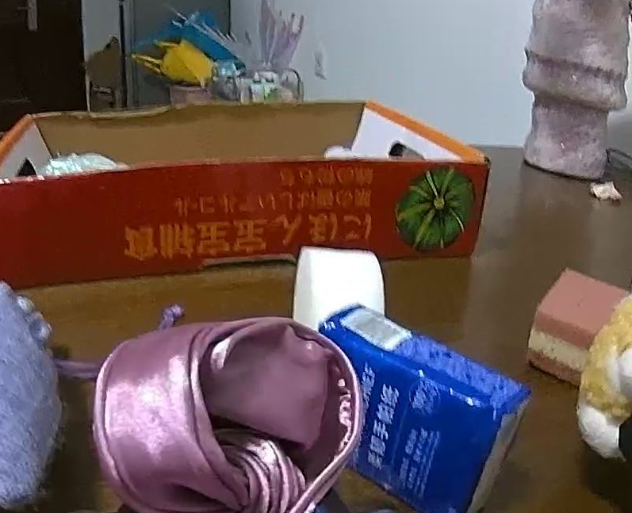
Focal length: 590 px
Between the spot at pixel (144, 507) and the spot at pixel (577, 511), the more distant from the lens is the spot at pixel (577, 511).
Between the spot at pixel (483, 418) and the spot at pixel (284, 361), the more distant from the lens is the spot at pixel (483, 418).
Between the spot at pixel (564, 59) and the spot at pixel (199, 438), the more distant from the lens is the spot at pixel (564, 59).
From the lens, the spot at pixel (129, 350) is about 0.119 m away.
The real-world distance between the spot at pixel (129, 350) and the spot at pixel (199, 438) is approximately 0.026 m.
